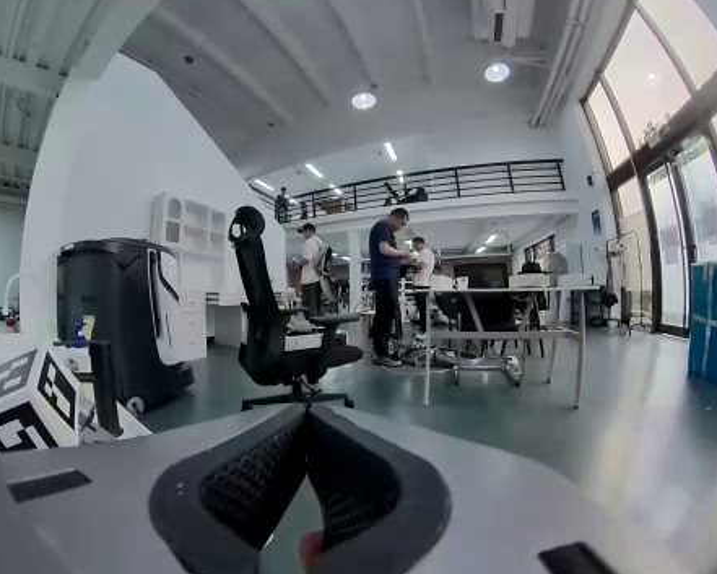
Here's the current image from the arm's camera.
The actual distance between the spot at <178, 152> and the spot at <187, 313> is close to 2.219 meters.
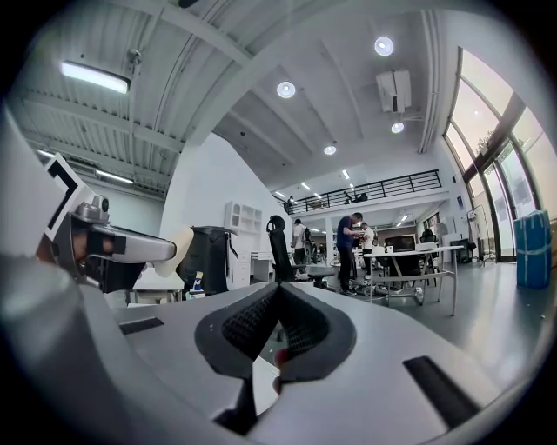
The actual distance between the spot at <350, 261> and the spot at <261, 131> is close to 6.355 meters.
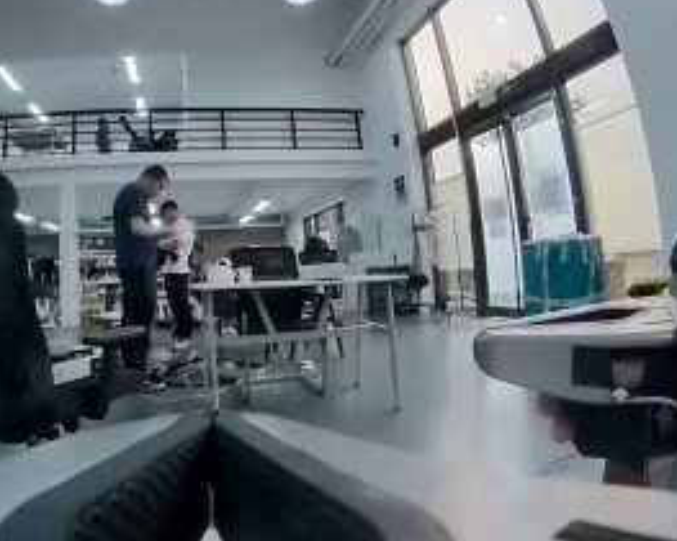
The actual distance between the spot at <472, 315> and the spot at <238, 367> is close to 3.490 meters.
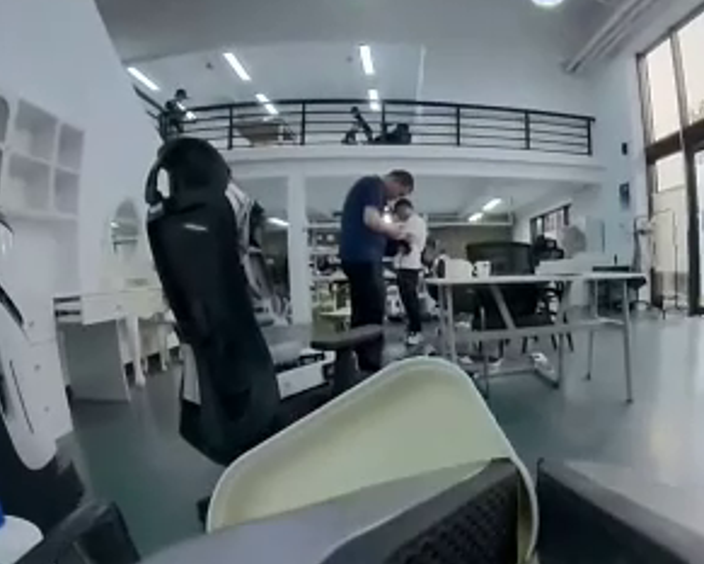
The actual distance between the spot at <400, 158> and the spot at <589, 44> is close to 3.613 meters.
